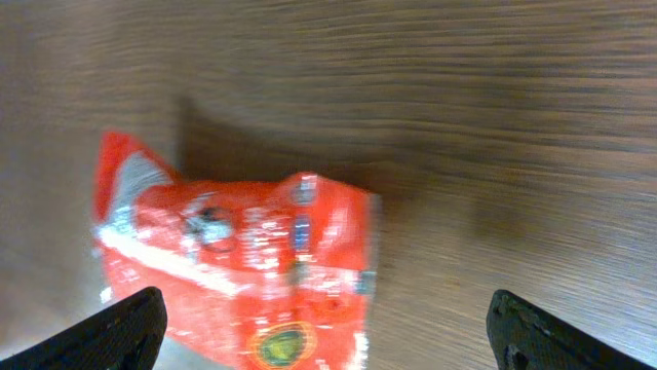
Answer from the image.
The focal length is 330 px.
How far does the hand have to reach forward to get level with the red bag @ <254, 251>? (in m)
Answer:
0.035
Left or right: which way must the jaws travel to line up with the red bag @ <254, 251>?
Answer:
left
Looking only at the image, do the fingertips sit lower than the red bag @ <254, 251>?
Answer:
yes
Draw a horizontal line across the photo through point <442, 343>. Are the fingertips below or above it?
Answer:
above
